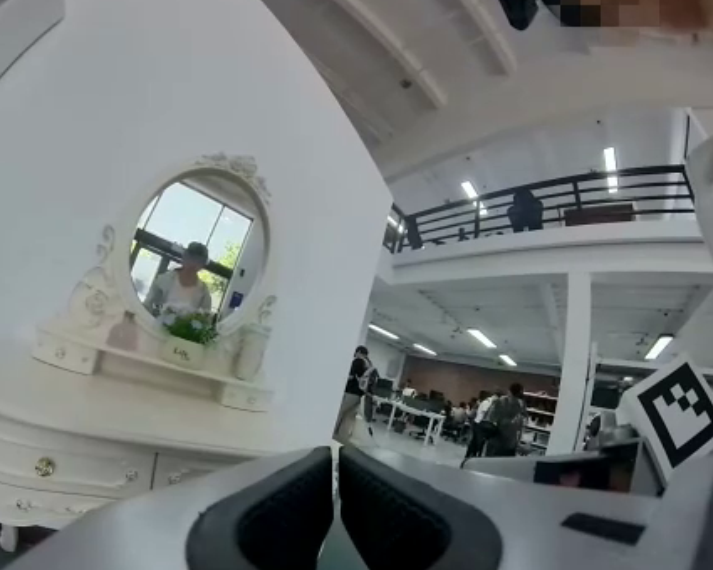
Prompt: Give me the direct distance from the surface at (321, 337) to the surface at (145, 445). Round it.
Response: 81 centimetres

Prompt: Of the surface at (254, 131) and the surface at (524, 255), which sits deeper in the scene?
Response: The surface at (524, 255)

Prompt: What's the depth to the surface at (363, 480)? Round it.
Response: 8 centimetres

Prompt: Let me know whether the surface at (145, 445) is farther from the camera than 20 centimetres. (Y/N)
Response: Y

